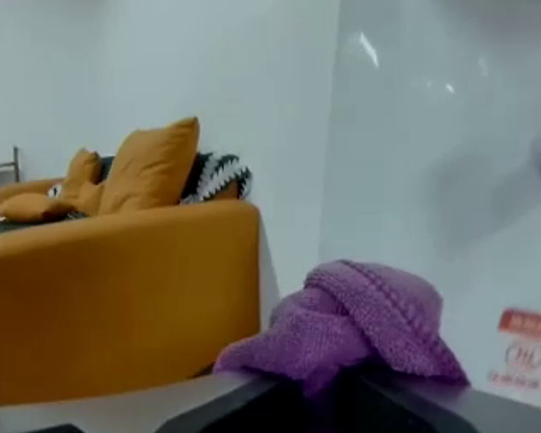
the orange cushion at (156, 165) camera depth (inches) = 22.6
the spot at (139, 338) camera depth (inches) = 18.4
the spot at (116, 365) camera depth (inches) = 17.1
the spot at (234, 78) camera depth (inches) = 26.8
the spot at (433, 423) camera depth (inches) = 1.8
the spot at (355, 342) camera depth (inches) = 3.6
